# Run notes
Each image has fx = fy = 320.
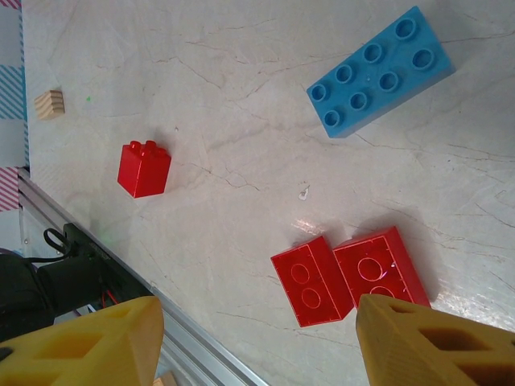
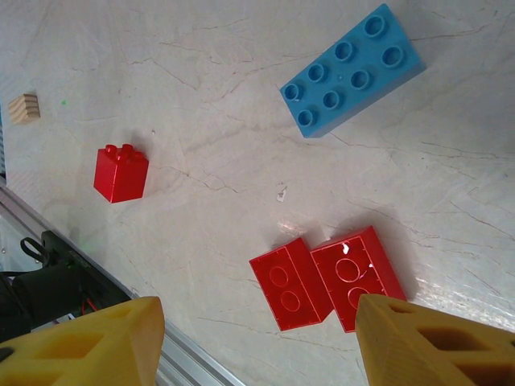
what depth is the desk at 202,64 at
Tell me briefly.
The camera sees the desk at 202,64 at a depth of 23.0 centimeters.
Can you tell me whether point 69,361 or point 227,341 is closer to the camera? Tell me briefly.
Of point 69,361 and point 227,341, the shallower in depth is point 69,361.
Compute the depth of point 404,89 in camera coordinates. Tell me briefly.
Point 404,89 is at a depth of 15.5 centimeters.
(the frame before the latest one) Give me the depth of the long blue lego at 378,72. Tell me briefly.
The camera sees the long blue lego at 378,72 at a depth of 15.1 centimeters.
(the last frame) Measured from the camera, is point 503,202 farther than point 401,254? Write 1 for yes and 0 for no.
0
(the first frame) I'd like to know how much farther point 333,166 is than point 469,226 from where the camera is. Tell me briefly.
Point 333,166 is farther from the camera than point 469,226 by 4.0 centimeters.
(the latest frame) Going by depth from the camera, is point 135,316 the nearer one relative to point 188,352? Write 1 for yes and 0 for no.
1
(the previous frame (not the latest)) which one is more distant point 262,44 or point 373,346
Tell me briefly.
Comparing point 373,346 and point 262,44, the more distant object is point 262,44.
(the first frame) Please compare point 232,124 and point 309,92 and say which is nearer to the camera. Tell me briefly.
Between point 309,92 and point 232,124, the nearer to the camera turns out to be point 309,92.
